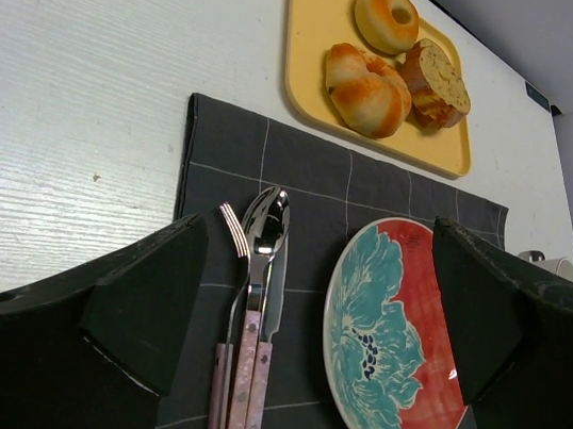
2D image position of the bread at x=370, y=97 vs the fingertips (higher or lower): higher
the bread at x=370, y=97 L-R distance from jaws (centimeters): 4.0 right
